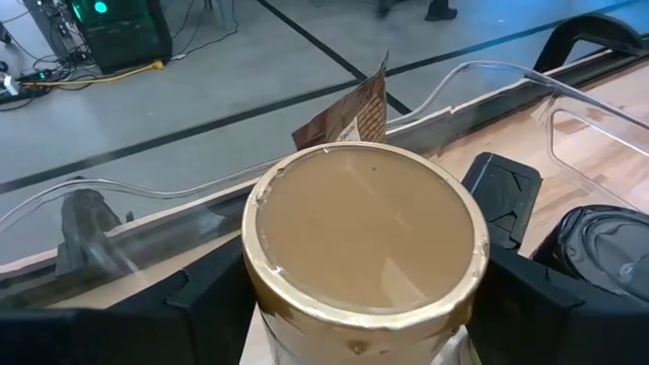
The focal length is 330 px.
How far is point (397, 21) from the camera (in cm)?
286.5
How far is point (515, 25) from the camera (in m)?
2.837
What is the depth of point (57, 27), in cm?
218.1
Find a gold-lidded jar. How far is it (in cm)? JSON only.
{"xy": [363, 229], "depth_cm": 9.5}
